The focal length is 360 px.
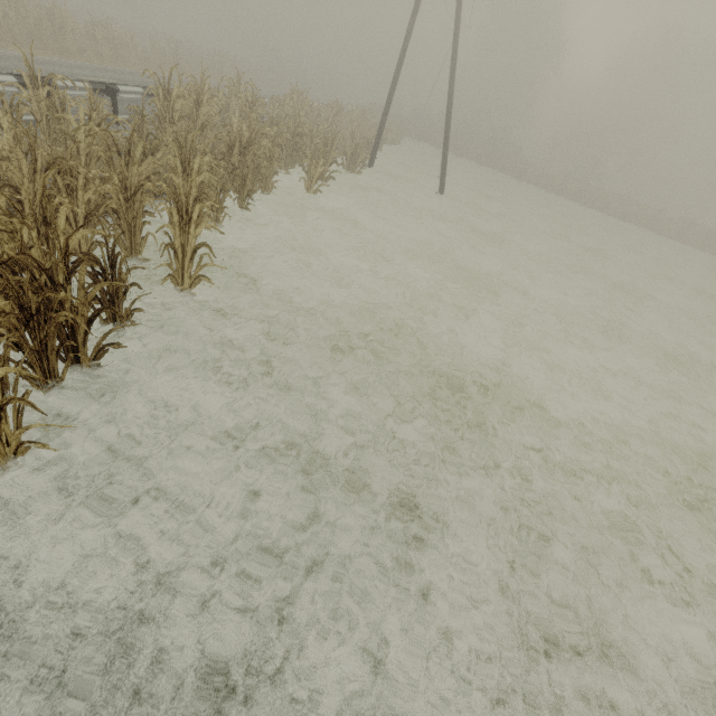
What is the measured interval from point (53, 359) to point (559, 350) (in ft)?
29.4

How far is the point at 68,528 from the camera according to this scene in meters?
2.83

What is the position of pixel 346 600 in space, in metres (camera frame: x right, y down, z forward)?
(-0.10, 2.04, 3.02)

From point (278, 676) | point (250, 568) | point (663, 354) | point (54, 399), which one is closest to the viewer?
point (278, 676)

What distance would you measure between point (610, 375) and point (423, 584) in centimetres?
709

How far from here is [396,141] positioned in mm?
28891

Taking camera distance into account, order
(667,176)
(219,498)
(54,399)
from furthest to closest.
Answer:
1. (667,176)
2. (54,399)
3. (219,498)

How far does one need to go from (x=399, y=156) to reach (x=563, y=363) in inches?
1074

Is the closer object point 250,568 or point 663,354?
point 250,568

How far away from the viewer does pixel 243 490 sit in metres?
3.49

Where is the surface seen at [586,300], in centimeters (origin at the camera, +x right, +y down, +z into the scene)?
(760, -191, 1190)

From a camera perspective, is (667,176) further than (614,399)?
Yes

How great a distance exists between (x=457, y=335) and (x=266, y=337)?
12.9ft

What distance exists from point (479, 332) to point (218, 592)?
21.8 feet

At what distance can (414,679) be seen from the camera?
274 centimetres

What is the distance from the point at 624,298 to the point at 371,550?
14624 mm

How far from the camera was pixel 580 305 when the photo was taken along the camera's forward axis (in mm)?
11250

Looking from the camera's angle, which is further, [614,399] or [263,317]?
[614,399]

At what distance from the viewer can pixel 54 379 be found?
11.5ft

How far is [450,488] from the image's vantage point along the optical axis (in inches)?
168

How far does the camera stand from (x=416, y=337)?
22.4ft
